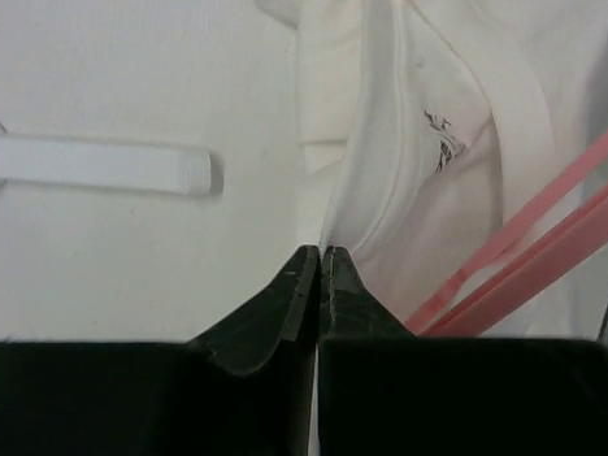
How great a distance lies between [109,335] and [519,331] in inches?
11.40

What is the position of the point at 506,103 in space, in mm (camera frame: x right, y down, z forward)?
(92, -57, 223)

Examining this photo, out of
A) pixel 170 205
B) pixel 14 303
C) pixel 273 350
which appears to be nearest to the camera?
pixel 273 350

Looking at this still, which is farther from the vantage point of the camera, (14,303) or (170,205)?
(14,303)

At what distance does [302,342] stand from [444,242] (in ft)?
0.574

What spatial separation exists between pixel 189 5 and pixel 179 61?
3.6 centimetres

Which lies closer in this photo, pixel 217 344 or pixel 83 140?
pixel 217 344

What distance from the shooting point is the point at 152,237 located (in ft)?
1.204

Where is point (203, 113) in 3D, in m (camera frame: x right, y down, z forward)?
(-0.066, -0.076, 0.339)

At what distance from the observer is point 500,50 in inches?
8.97

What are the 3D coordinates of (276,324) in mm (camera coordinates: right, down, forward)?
(-5, 17, 90)

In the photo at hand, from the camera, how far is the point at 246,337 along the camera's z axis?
0.084 m

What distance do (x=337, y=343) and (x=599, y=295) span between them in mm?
335

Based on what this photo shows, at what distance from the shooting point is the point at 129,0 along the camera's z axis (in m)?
0.331

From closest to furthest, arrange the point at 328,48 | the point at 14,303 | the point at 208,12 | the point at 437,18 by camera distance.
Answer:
1. the point at 437,18
2. the point at 328,48
3. the point at 208,12
4. the point at 14,303

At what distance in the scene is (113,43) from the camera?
340mm

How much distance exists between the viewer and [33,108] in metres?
0.362

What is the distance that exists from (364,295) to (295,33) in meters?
0.252

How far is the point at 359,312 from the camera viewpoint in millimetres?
94

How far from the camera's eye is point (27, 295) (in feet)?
1.307

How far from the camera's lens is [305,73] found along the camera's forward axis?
285 millimetres

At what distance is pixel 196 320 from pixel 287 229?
0.098 m
